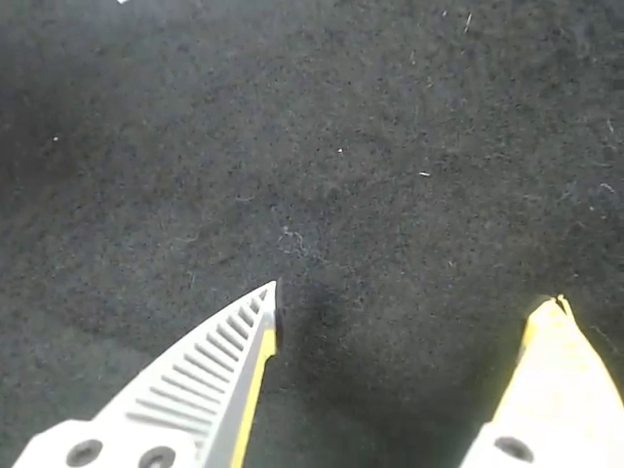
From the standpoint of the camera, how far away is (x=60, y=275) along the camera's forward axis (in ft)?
0.46

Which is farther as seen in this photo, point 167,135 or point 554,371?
point 167,135

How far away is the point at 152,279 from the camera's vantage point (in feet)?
0.46

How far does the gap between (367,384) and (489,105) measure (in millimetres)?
96

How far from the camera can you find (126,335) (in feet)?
0.46

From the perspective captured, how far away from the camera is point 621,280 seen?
0.453 feet

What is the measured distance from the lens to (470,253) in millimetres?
139

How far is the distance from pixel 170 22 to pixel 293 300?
9.8 cm

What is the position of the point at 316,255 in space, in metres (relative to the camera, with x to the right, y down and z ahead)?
(0.005, 0.009, 0.140)

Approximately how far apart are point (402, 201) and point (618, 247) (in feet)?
0.23

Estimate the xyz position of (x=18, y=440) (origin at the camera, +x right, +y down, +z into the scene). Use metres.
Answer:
(-0.088, 0.066, 0.138)

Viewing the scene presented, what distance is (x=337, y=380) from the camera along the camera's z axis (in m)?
0.14

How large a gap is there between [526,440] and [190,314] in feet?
0.32

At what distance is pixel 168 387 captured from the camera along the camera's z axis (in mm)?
89

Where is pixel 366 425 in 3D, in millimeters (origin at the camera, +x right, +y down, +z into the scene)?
(20, 61, 138)

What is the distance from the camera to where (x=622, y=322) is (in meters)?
0.14

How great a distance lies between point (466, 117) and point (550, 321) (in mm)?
66

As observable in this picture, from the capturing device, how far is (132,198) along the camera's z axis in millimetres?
141

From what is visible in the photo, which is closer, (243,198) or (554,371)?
(554,371)

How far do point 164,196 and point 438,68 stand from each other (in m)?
0.10

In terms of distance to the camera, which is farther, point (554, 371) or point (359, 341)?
point (359, 341)
